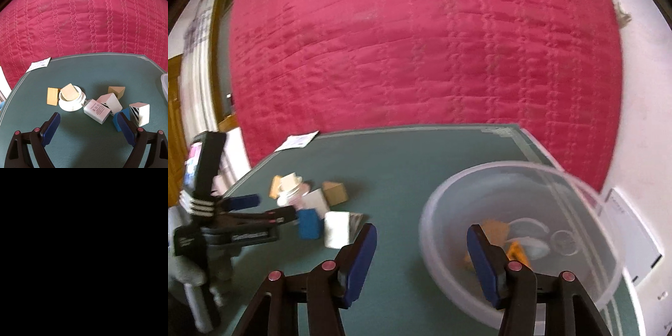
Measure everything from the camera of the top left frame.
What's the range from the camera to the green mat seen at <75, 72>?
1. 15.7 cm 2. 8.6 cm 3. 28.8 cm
3

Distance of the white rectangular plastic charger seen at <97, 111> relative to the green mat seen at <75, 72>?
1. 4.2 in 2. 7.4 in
2

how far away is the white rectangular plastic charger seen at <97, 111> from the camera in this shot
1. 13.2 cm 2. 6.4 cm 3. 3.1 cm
1

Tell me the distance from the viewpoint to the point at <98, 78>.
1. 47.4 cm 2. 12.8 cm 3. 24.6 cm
3

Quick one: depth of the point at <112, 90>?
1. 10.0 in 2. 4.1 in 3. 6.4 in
3

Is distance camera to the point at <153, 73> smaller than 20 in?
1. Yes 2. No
1

